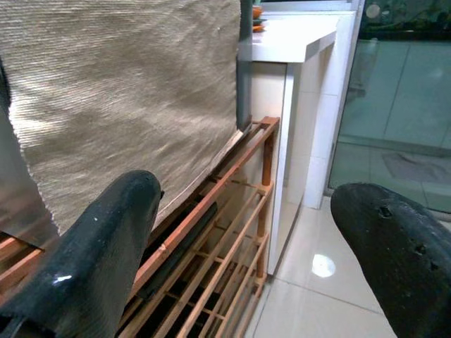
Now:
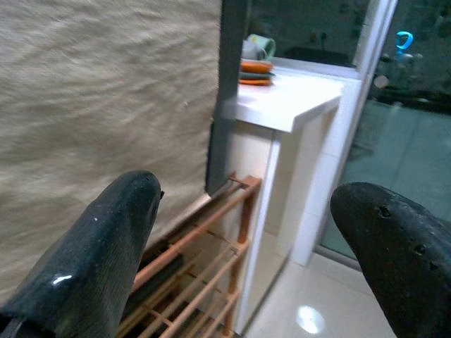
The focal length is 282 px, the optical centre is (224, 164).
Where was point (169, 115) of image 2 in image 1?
[207, 40]
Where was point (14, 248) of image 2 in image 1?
[105, 170]
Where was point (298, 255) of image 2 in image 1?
[310, 199]
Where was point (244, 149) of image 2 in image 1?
[259, 90]
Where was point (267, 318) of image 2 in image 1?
[292, 259]
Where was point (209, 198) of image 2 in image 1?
[242, 134]
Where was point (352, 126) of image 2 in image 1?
[349, 62]
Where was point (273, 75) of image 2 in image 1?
[264, 20]
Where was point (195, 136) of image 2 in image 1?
[227, 66]
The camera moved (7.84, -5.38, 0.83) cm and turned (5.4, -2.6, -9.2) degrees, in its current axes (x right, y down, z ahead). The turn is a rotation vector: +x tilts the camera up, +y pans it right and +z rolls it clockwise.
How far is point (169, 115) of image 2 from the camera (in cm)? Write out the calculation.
Match in image 1: (207, 40)
Lens distortion: small
Corrected for the turn = (207, 40) rotated by (-5.4, 2.6, 9.2) degrees = (237, 70)
Parallax in x = 237 - 169 = 68 px
Pixels from centre = 237 - 224 = 13 px
Depth = (focal length · move right - pixels from centre · move ahead) / parallax = (282 · 7.84 - 13 · 0.83) / 68 = (2210.88 - 10.79) / 68 = 2200.09 / 68 = 32.4 cm
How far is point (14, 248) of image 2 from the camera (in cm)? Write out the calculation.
Match in image 1: (105, 170)
Lens distortion: small
Corrected for the turn = (105, 170) rotated by (-5.4, 2.6, 9.2) degrees = (118, 178)
Parallax in x = 118 - 14 = 104 px
Pixels from centre = 118 - 224 = -106 px
Depth = (focal length · move right - pixels from centre · move ahead) / parallax = (282 · 7.84 - (-106) · 0.83) / 104 = (2210.88 - (-87.98)) / 104 = 2298.86 / 104 = 22.1 cm
